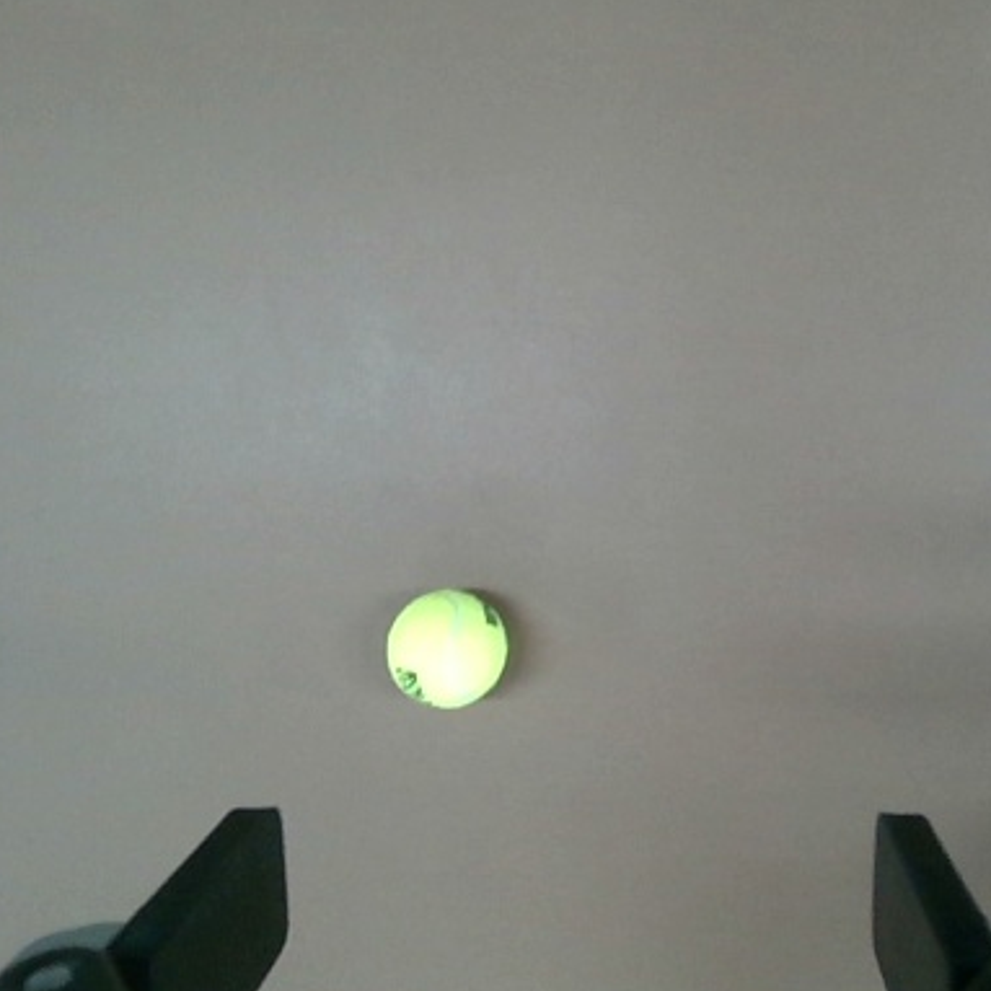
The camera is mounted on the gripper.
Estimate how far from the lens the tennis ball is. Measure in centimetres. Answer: 57.4
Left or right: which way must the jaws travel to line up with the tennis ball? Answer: left
